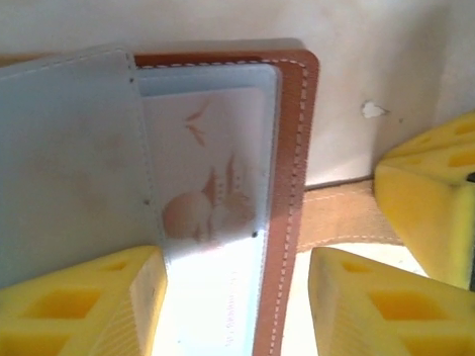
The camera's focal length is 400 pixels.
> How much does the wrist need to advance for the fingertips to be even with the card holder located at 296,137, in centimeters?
approx. 2 centimeters
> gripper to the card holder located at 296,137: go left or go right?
right
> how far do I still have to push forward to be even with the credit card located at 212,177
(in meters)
approx. 0.01 meters
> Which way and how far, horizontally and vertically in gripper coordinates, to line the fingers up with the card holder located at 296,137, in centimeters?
2 centimeters to the right, then 2 centimeters up
